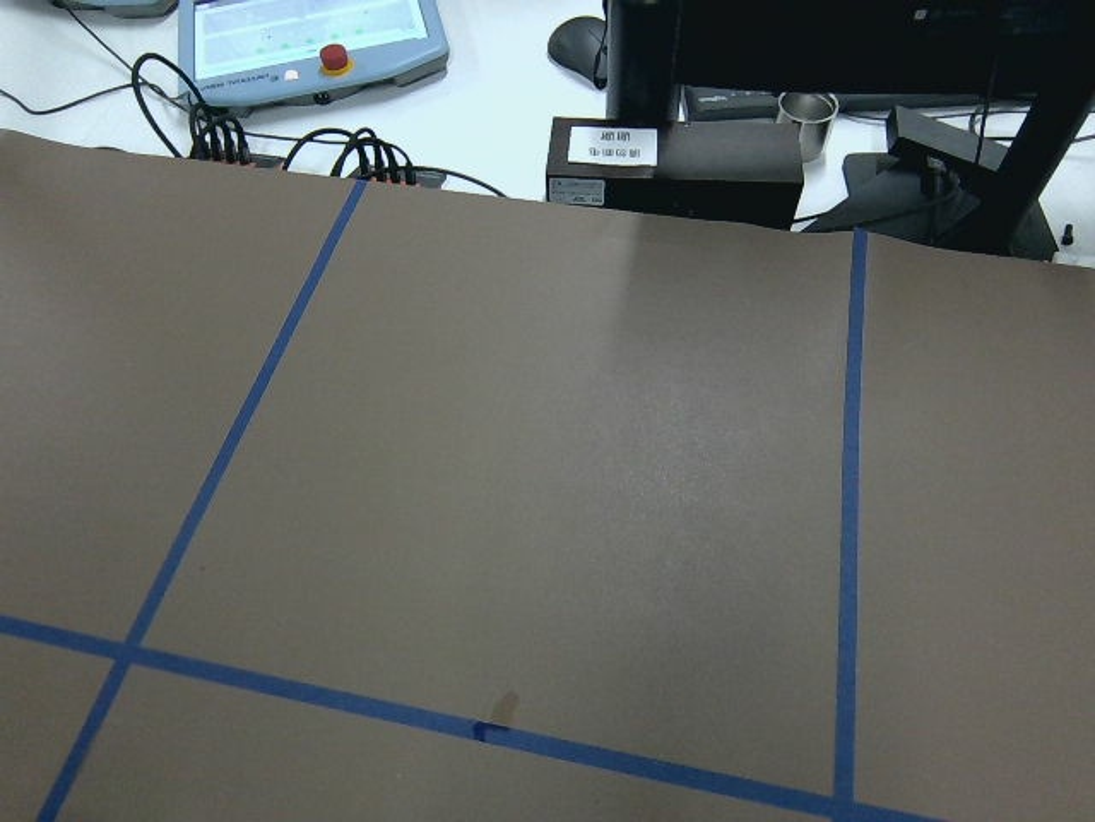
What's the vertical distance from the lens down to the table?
452 mm

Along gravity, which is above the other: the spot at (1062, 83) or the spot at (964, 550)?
The spot at (1062, 83)

